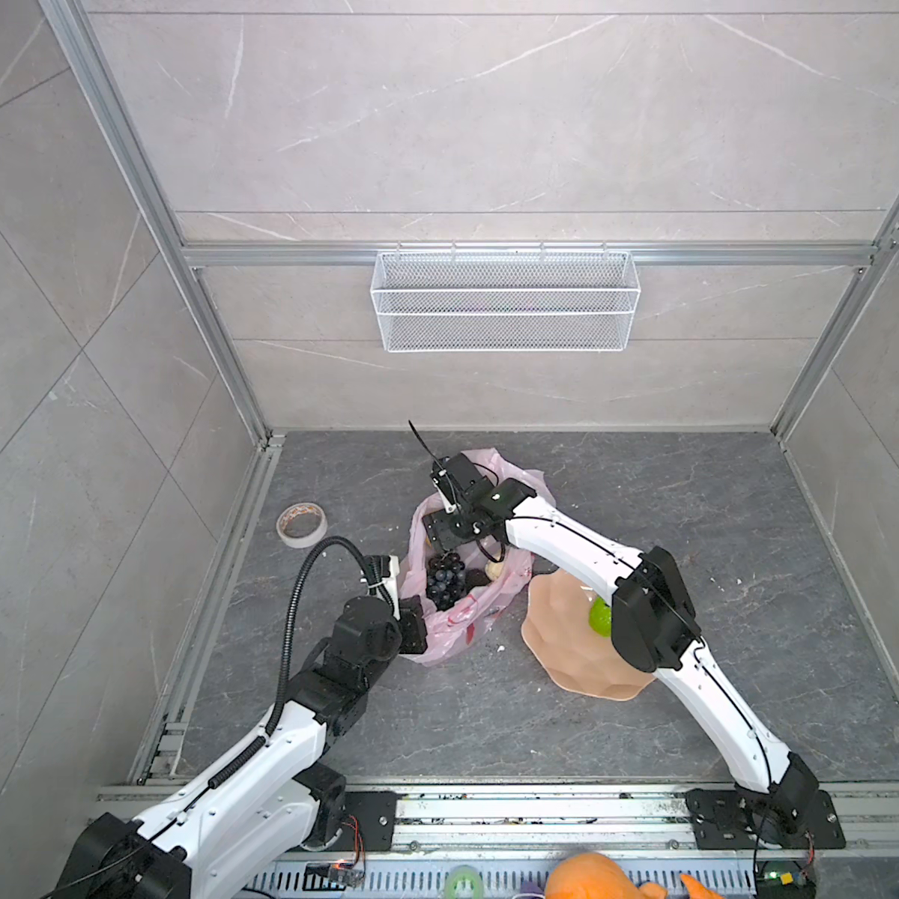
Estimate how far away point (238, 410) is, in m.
1.17
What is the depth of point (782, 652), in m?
0.91
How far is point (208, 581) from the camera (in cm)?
105.2
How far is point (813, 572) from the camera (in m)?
1.01
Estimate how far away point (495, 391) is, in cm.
118.3
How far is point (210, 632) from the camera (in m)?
0.95
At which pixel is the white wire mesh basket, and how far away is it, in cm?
(424, 308), 95.6 cm
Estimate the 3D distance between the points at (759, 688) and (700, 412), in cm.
60.8
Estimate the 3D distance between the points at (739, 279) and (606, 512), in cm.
49.1
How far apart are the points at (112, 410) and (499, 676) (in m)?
0.71
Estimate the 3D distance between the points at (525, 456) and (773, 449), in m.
0.56
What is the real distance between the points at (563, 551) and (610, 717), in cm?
34.0
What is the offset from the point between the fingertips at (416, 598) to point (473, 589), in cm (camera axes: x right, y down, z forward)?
9.0, -1.6, -1.1
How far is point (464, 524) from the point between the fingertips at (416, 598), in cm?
14.6
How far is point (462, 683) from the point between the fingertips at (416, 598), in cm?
15.9
